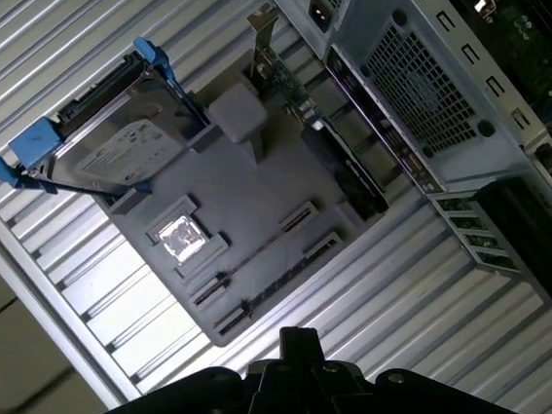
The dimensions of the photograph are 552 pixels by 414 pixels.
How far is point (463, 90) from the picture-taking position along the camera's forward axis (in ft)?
0.73

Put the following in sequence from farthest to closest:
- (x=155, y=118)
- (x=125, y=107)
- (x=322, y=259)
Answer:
(x=322, y=259) > (x=155, y=118) > (x=125, y=107)

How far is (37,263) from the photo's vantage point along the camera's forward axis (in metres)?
0.38

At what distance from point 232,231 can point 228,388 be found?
0.889 feet

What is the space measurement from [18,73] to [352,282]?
0.39 meters

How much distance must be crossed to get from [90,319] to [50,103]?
8.57 inches

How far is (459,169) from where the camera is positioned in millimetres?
283

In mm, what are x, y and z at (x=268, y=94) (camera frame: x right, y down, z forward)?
(-8, -107, 371)

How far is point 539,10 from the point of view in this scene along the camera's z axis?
36.8 cm

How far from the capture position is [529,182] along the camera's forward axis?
0.734 ft

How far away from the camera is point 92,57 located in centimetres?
37.9

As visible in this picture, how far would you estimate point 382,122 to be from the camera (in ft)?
1.13

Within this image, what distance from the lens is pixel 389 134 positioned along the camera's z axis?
34.9cm

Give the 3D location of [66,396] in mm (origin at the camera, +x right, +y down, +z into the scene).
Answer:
(-654, 592, 1162)

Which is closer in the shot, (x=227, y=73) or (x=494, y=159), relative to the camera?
(x=494, y=159)

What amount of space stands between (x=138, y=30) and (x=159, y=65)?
0.619 feet

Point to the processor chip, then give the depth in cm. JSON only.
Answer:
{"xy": [185, 238], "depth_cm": 35.9}
